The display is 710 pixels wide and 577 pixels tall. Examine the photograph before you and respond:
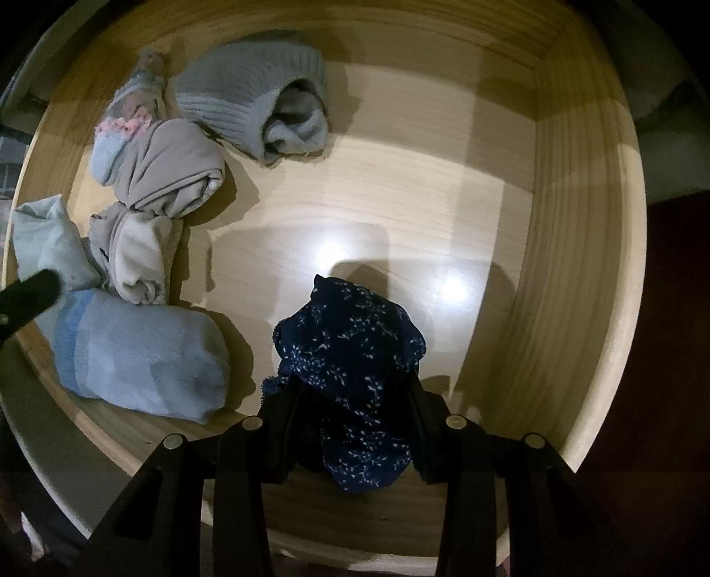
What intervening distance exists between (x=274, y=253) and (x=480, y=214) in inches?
4.17

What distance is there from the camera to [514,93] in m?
0.113

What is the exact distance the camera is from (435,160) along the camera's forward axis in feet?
0.399

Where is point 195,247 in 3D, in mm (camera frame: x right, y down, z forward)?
(-91, -31, 137)

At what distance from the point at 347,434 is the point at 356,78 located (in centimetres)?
17.7

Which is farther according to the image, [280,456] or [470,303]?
[470,303]

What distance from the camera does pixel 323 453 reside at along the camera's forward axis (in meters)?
0.094

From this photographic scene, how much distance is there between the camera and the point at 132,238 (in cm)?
10.3

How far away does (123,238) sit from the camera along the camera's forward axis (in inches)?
3.97

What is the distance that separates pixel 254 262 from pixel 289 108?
0.082 m

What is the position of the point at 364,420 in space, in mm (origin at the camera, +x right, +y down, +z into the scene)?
(4, 42, 91)

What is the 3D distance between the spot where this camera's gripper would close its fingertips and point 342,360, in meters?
0.039

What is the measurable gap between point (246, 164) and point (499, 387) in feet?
0.593

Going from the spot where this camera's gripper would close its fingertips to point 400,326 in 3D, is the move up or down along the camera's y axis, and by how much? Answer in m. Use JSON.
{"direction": "up", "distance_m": 0.027}

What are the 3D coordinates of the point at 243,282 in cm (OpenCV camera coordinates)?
(-5.7, -1.0, 13.5)

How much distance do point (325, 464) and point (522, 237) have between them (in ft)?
0.473

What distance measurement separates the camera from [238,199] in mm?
132

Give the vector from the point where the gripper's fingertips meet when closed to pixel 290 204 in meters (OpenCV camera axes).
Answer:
(-0.033, -0.085, 0.000)

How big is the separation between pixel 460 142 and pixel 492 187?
1.14 inches

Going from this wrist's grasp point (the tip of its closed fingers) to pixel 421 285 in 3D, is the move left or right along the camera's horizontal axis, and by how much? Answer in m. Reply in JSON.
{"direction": "right", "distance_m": 0.031}

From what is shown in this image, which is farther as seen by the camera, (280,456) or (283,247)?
(283,247)

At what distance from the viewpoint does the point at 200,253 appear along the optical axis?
0.449 feet

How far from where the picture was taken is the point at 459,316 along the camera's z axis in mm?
130

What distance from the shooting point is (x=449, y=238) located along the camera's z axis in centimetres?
12.6
